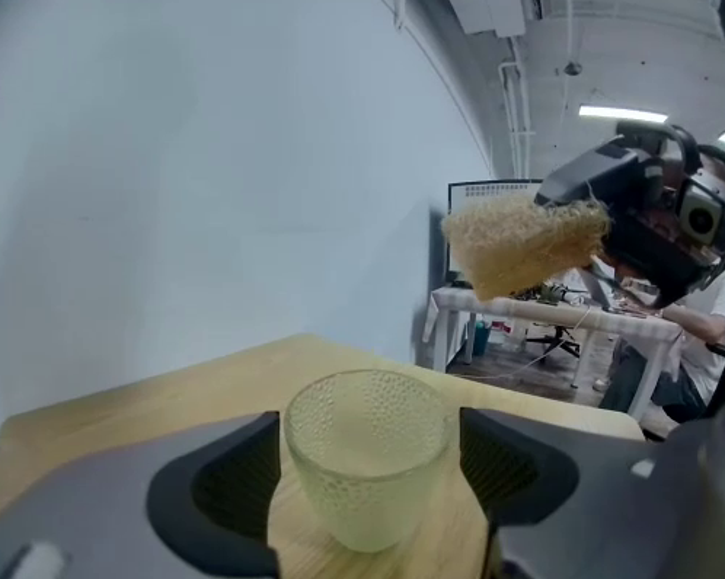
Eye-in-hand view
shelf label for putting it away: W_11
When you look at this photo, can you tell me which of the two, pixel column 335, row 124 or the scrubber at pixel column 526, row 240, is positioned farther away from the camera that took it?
Pixel column 335, row 124
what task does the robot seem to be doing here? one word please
cleaning
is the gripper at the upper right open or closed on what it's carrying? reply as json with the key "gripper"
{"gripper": "closed"}
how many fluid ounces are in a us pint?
16 fluid ounces
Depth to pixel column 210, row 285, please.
13.4 in
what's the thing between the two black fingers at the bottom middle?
a pale textured cup
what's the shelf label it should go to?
W_11
